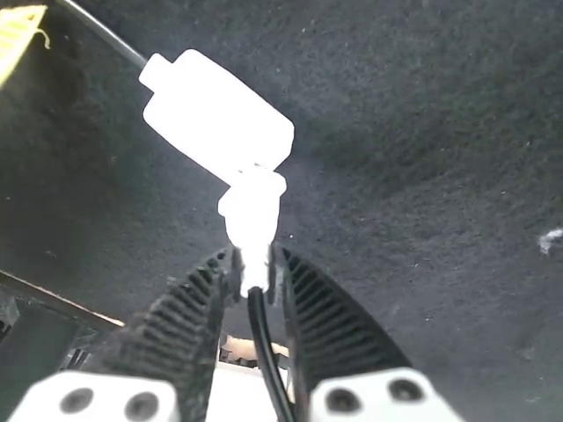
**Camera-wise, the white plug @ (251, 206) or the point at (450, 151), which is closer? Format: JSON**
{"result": "white plug @ (251, 206)"}

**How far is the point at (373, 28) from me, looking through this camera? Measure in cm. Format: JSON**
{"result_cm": 13.0}

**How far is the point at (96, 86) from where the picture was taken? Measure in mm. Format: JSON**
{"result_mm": 153}

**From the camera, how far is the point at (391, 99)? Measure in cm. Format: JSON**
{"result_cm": 14.4}

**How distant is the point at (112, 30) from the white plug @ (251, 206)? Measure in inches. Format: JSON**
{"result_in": 3.1}

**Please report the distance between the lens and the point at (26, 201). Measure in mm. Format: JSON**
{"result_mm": 195}

